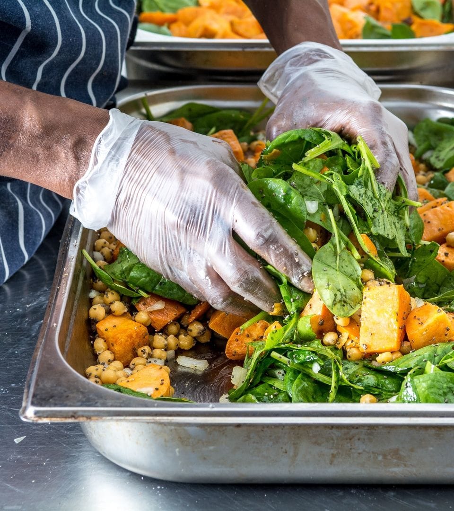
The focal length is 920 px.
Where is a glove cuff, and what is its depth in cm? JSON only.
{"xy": [315, 65], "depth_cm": 77.4}
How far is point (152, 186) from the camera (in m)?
0.616
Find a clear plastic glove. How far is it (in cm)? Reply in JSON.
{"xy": [185, 212], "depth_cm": 60.6}
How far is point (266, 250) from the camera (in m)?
0.596
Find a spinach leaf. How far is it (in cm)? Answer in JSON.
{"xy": [142, 393], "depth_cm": 58.4}
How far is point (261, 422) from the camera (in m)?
0.525
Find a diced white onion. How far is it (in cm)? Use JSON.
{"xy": [192, 363], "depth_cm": 66.7}
